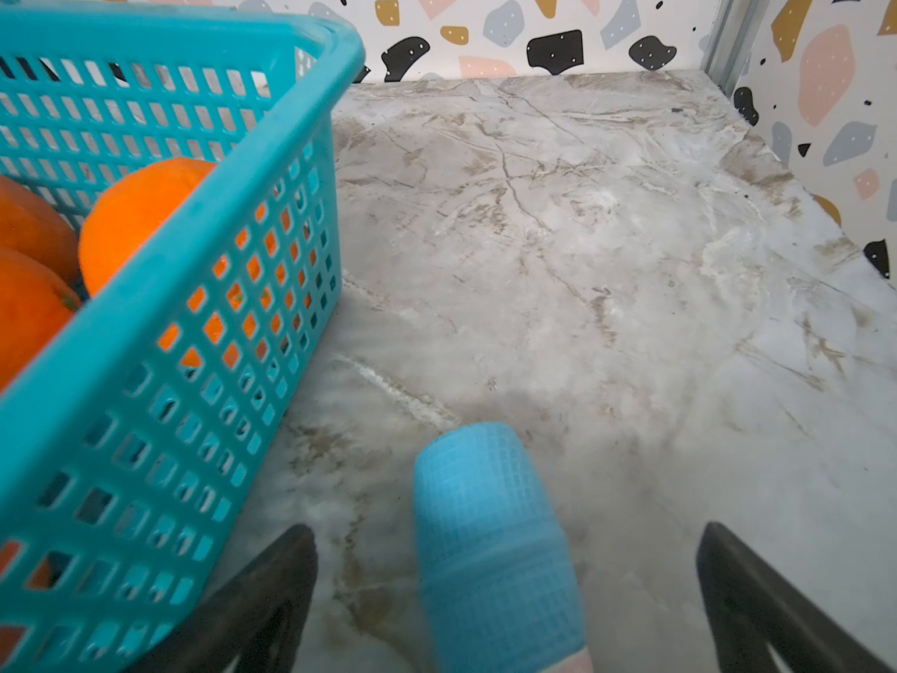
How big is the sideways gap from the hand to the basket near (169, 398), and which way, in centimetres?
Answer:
8.4 to the left
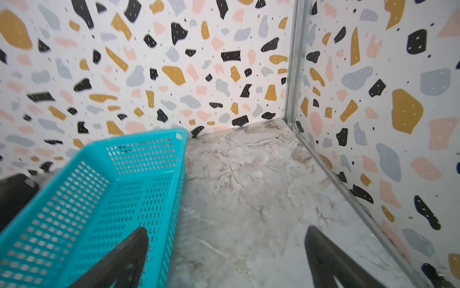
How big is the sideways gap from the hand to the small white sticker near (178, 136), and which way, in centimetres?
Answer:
11.4 to the left
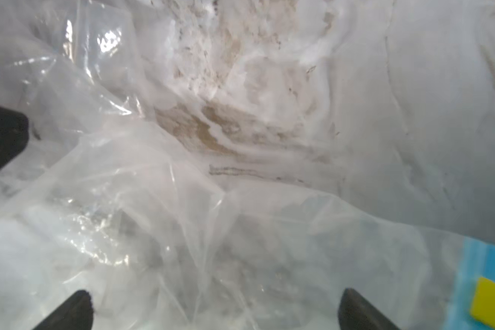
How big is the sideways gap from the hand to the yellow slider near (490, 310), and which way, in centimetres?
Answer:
14.7 to the right
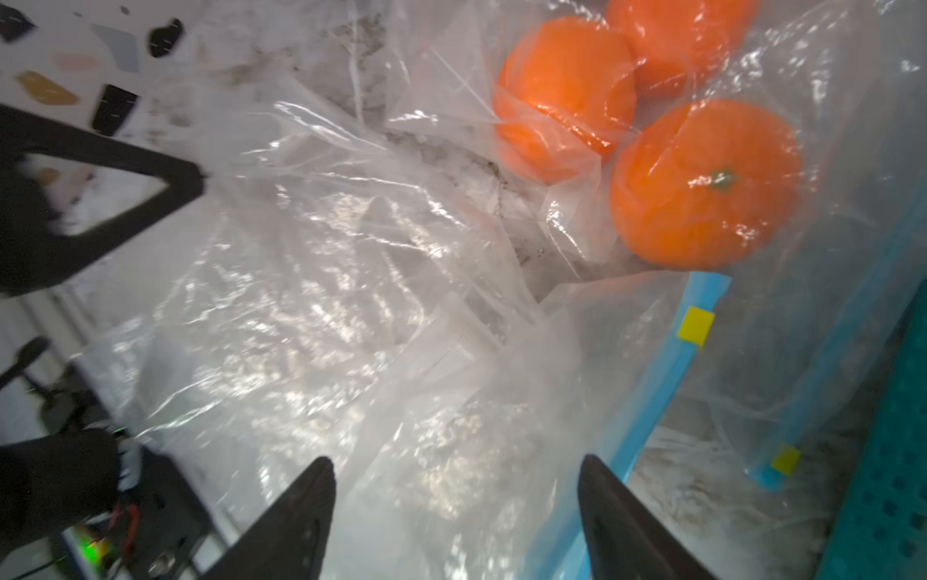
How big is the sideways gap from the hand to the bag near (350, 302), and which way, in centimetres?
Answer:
8.2 to the left
